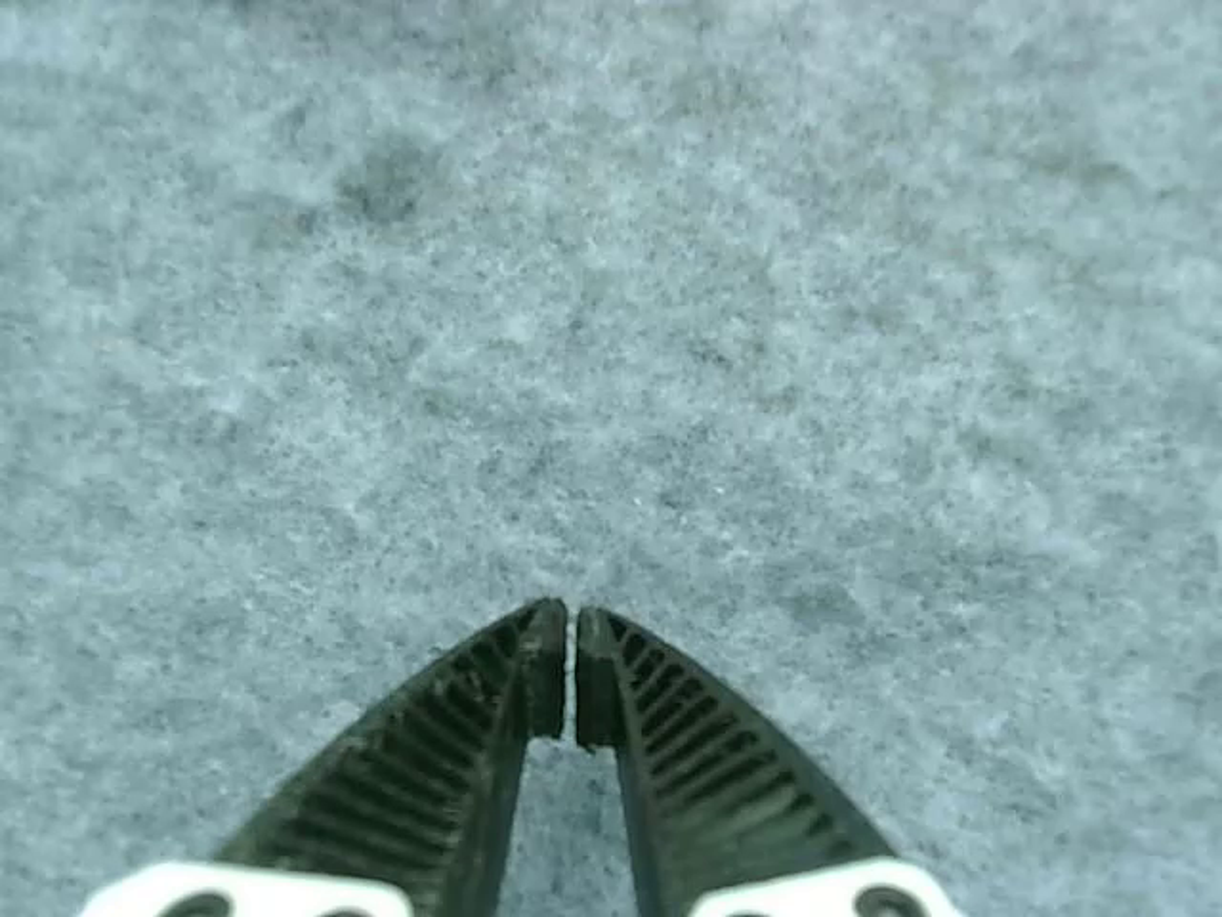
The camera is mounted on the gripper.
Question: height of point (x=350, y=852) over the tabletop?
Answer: Its height is 2.2 in.

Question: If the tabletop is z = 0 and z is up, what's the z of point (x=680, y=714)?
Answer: Its height is 1.4 in.

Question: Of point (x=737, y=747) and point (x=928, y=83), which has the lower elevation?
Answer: Point (x=928, y=83) is lower.

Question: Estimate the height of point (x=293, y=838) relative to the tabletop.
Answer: It's 2.2 in up.

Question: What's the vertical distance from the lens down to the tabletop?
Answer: The camera is at 5.5 in.

